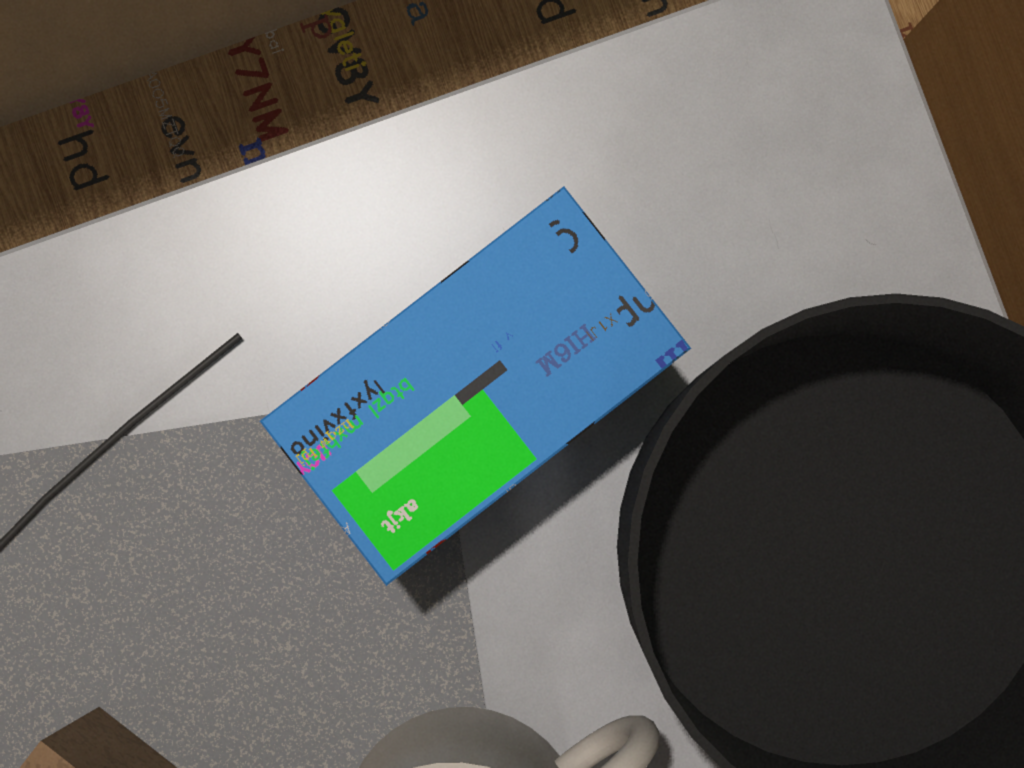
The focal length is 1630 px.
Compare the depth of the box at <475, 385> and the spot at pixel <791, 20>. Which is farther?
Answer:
spot at pixel <791, 20>
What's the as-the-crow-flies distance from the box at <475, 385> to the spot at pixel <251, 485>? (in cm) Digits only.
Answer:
11.7
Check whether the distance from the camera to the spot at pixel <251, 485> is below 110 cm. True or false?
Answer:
true
